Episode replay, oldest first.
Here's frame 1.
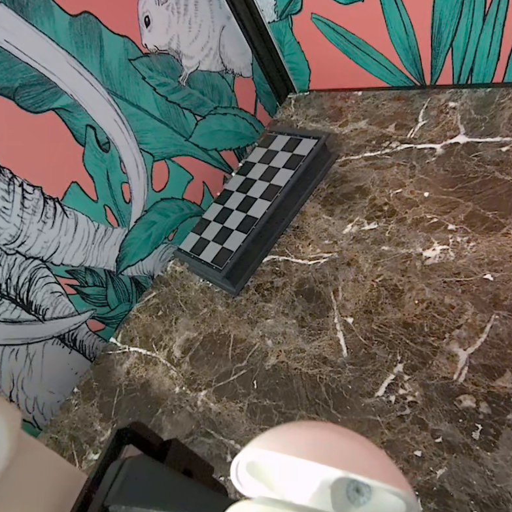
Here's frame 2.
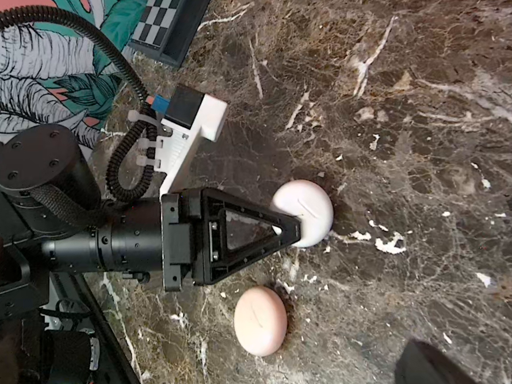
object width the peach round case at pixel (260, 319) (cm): 5
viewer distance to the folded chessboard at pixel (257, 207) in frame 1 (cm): 60
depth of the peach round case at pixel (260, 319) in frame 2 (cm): 31
